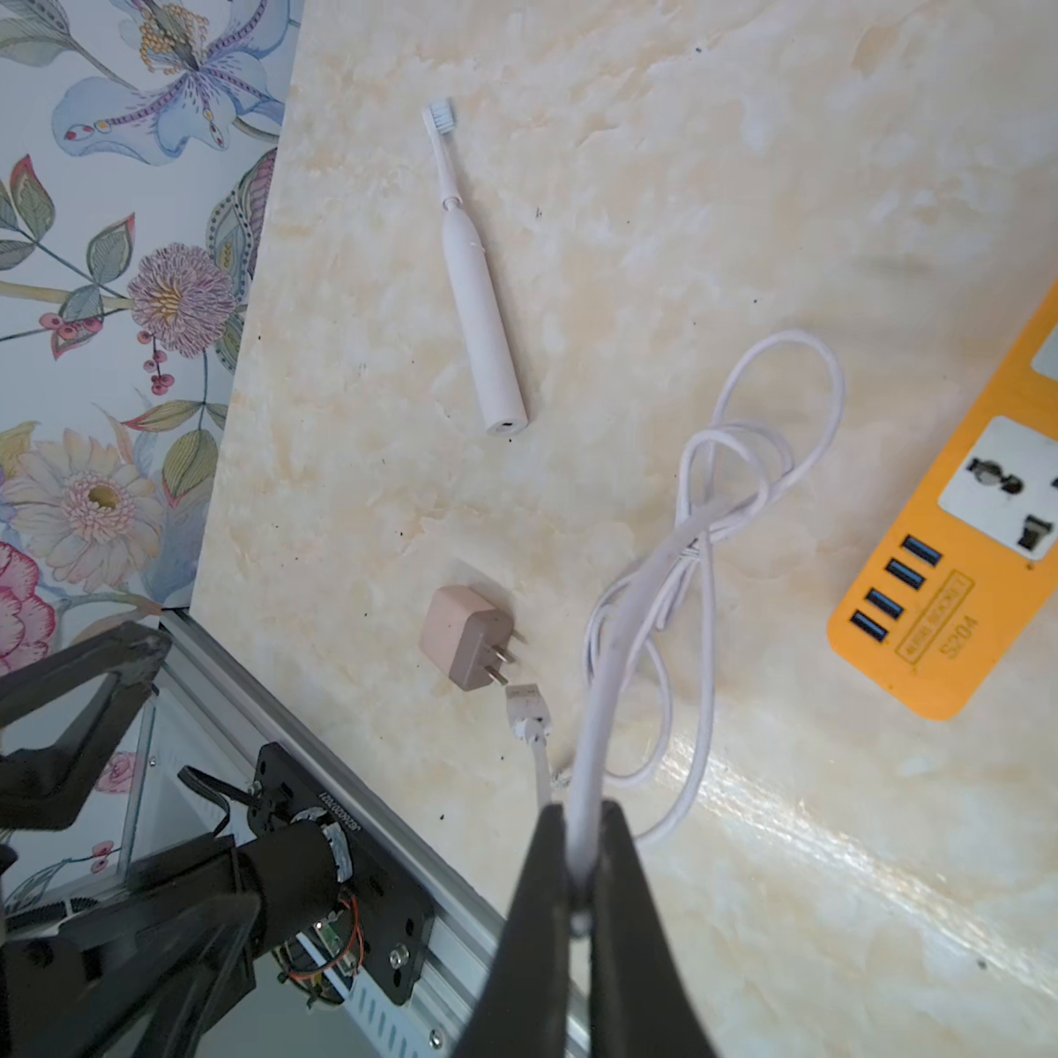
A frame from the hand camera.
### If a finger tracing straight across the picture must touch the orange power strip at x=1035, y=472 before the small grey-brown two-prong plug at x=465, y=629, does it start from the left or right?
right

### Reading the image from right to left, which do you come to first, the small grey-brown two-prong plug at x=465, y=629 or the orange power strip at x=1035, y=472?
the orange power strip

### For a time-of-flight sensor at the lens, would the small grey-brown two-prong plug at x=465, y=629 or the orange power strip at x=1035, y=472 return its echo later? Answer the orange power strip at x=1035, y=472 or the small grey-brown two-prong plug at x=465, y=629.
the small grey-brown two-prong plug

